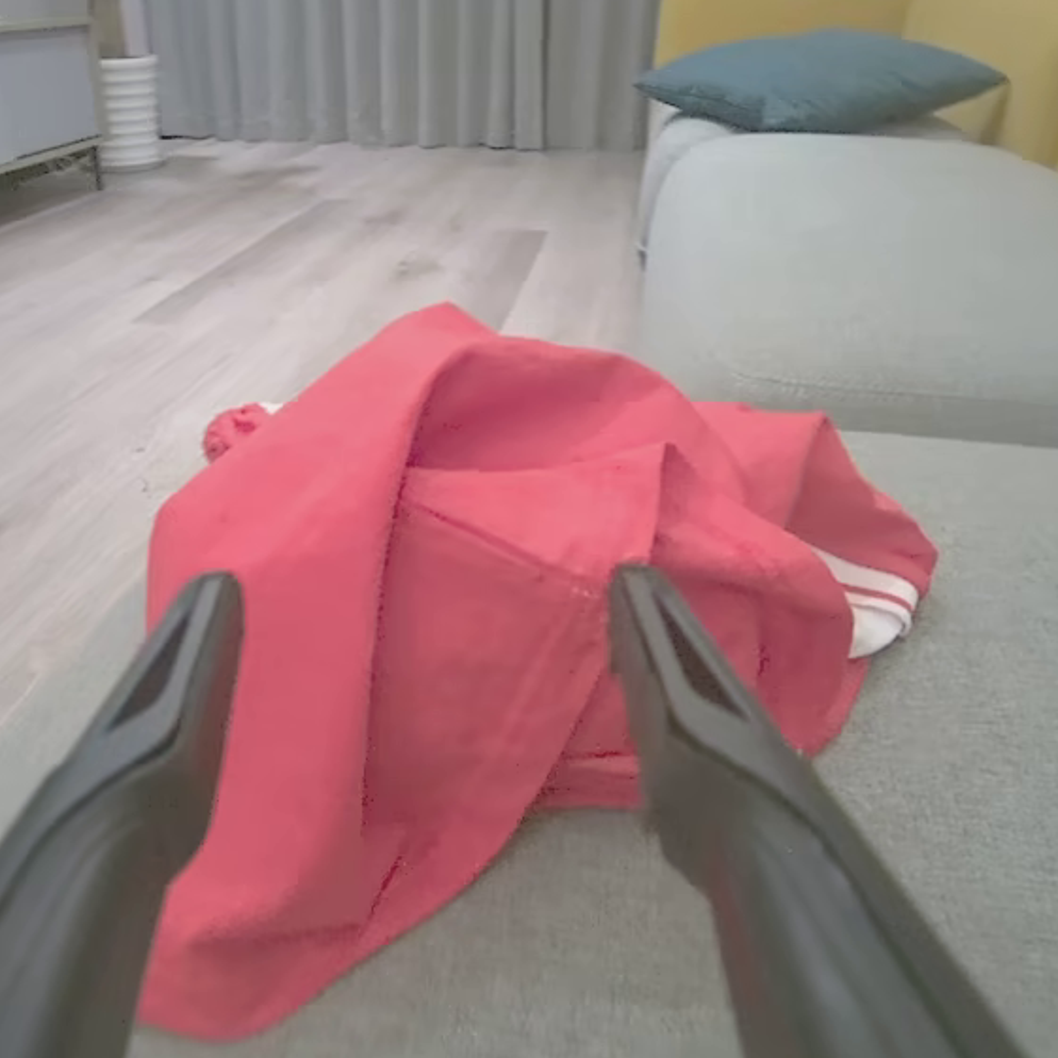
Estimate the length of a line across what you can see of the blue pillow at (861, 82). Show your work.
Physical size ~ 64.4 cm
Edges: (638, 82), (1002, 82)
Size in the image = 1002 - 638 = 364 px
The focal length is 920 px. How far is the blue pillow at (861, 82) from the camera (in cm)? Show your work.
Distance = focal length * physical size / size in the image = 920 * 64.4 / 364 = 162.8 cm
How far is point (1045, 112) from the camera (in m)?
1.483
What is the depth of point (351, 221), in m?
2.540
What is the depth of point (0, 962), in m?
0.061
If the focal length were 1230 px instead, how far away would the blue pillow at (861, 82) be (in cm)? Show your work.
Distance = focal length * physical size / size in the image = 1230 * 64.4 / 364 = 217.6 cm
